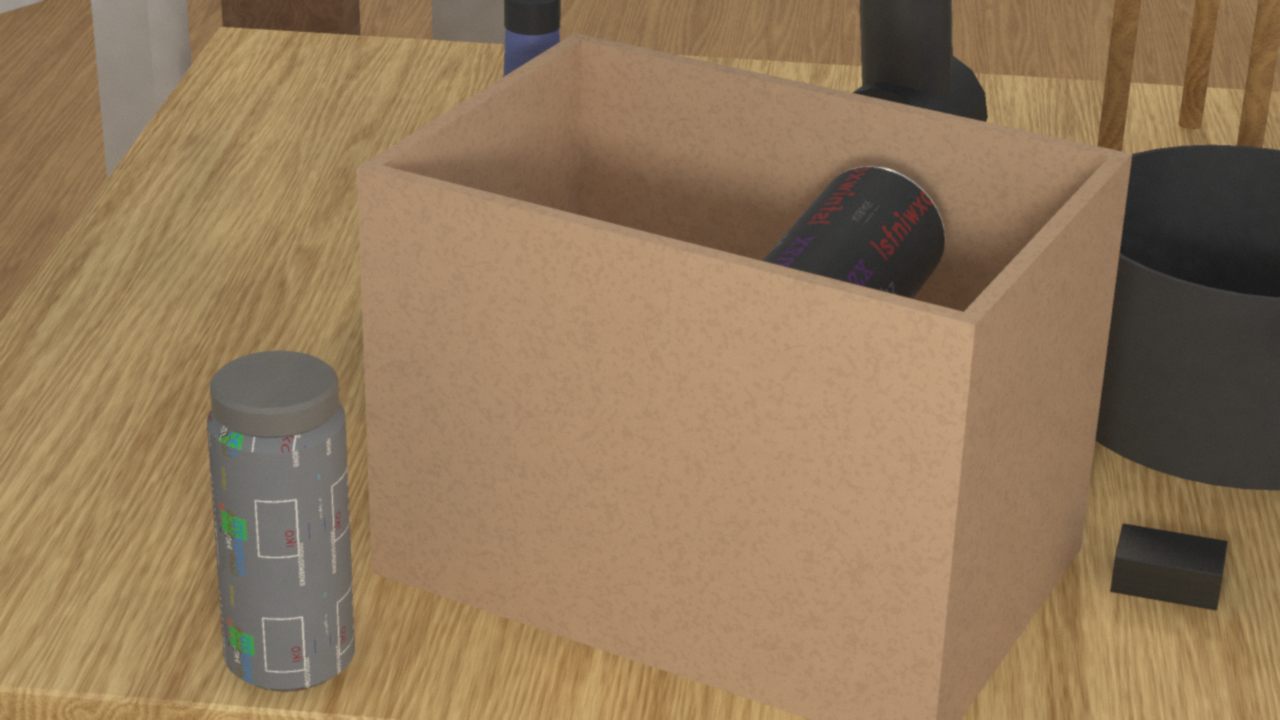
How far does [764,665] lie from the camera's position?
110.8 centimetres

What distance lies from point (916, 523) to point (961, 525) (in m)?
0.02

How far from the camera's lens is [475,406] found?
112.7 centimetres

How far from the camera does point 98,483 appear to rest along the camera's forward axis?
127.5 centimetres

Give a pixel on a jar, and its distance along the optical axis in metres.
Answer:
(281, 519), 1.067 metres

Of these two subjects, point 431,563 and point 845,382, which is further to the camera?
point 431,563

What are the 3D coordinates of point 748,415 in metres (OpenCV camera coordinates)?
(0.047, 0.024, 1.053)

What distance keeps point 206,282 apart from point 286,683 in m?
0.43

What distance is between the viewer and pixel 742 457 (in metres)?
1.06

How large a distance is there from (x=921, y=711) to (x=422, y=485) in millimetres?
264

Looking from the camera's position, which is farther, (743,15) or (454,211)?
(743,15)

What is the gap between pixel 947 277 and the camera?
1.20 metres

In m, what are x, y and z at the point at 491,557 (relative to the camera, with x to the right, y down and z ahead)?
(-0.071, 0.095, 1.162)

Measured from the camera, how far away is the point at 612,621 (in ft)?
3.75

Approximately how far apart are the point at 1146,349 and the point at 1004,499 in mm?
235

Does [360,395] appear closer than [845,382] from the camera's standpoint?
No

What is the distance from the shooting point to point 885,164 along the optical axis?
1.19m

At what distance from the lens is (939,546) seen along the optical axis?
1033mm
